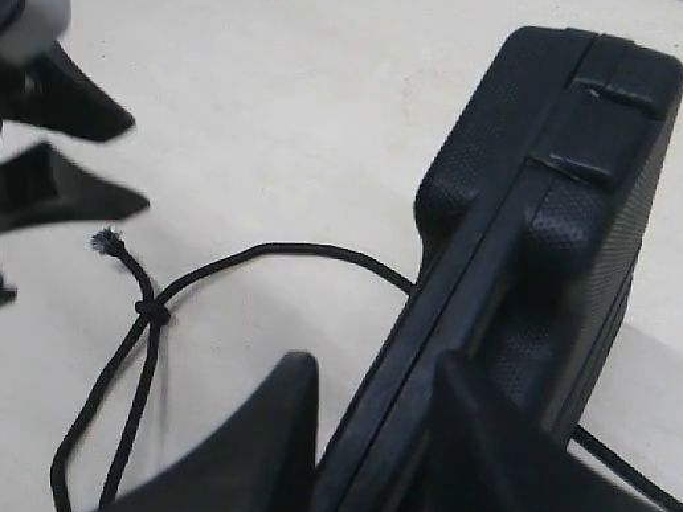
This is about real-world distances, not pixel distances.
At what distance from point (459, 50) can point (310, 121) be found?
0.129 metres

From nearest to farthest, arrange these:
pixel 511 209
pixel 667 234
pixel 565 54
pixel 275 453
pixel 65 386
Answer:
pixel 275 453
pixel 511 209
pixel 565 54
pixel 667 234
pixel 65 386

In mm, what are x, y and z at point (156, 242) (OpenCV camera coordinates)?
(-136, -10, 487)

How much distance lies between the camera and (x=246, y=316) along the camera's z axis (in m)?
0.438

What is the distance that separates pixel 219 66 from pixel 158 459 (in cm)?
32.7

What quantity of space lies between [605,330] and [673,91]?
12.6 cm

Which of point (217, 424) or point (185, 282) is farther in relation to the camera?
point (185, 282)

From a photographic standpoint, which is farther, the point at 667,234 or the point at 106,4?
the point at 106,4

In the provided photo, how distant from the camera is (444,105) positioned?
48.4 cm

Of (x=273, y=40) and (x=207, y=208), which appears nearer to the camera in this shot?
(x=207, y=208)

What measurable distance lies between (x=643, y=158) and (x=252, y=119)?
15.08 inches

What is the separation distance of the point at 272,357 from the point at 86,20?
41.7 centimetres

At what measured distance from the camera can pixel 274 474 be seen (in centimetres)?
7.5

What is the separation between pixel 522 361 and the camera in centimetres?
19.4

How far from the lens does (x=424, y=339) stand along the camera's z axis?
6.56 inches

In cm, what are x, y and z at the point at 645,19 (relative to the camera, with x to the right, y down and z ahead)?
(22.3, -17.4, 47.6)

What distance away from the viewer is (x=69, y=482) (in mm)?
413

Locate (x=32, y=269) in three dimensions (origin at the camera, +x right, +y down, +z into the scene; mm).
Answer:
(-234, 10, 504)

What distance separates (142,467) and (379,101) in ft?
1.003

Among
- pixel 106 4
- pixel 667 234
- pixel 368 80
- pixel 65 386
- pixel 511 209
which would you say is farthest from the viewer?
pixel 106 4

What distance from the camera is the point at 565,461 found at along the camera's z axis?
0.080 m

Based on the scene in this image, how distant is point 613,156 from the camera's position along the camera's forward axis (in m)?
0.179

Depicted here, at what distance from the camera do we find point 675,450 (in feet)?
1.111
